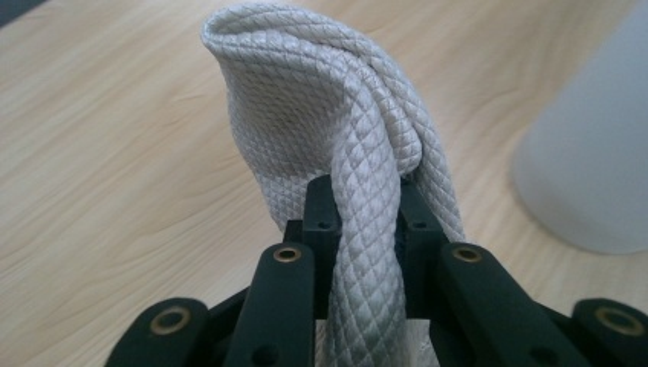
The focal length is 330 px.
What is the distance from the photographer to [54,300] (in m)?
0.17

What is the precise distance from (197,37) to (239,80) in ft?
0.63

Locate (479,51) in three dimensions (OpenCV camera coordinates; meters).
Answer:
(0.108, -0.091, 0.226)

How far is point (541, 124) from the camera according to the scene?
0.607 ft

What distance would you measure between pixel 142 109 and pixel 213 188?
83 millimetres

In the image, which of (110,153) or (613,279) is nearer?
(613,279)

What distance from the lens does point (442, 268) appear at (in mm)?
67

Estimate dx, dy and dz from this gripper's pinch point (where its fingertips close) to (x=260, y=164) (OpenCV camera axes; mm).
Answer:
(-32, -13, 3)

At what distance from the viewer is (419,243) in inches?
2.92

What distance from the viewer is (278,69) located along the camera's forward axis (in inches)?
3.30

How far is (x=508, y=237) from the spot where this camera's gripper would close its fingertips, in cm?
10.7

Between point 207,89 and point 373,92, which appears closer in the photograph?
point 373,92

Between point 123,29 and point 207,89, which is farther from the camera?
point 123,29

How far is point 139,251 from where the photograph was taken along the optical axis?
0.18 meters

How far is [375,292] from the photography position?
0.07 metres

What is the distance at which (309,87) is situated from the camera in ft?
0.28

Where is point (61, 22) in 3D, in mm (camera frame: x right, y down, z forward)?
(-209, -129, 263)

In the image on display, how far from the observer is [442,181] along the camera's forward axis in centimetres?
9.5

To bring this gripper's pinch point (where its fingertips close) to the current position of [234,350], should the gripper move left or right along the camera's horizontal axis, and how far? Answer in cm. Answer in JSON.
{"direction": "left", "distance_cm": 2.3}

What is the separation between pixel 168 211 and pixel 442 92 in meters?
0.18

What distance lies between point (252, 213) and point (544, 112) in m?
0.18

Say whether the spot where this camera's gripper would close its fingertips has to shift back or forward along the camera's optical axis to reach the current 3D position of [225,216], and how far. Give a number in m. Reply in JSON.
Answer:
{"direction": "forward", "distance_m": 0.073}

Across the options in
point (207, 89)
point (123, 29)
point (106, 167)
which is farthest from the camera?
point (123, 29)

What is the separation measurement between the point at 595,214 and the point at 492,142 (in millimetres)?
62

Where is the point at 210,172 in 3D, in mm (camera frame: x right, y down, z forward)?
(-67, -6, 198)

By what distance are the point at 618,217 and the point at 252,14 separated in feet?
0.58

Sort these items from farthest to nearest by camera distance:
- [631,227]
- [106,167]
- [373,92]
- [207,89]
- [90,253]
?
[207,89]
[106,167]
[90,253]
[631,227]
[373,92]
